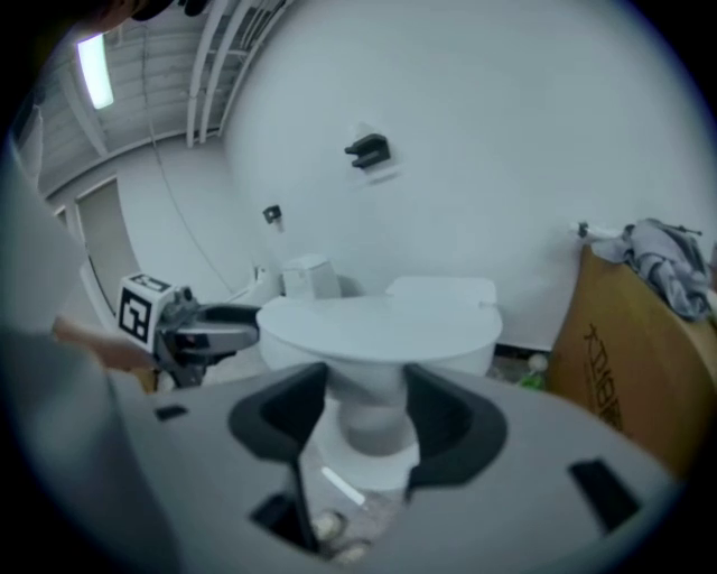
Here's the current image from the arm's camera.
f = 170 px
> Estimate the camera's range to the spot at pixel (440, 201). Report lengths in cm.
61.2 cm
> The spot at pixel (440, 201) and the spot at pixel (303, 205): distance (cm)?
97.6 cm
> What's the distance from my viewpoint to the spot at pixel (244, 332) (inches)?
6.4 in
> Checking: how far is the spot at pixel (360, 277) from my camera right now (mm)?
1141 mm
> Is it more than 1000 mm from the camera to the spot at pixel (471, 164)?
no
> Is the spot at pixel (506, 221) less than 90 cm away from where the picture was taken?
yes
